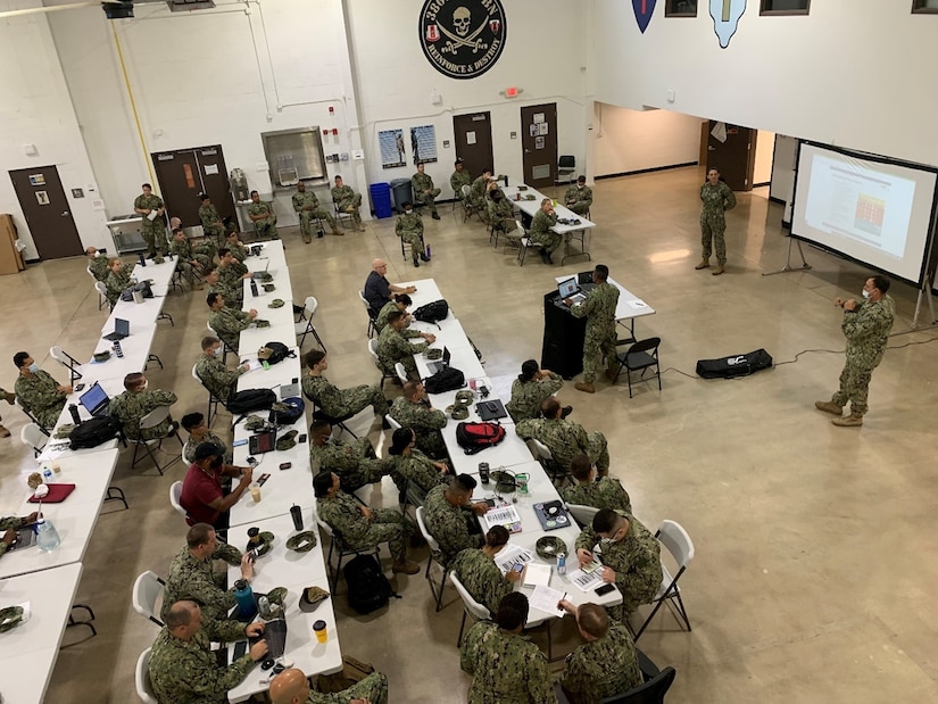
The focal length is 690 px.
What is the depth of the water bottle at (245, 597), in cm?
484.0
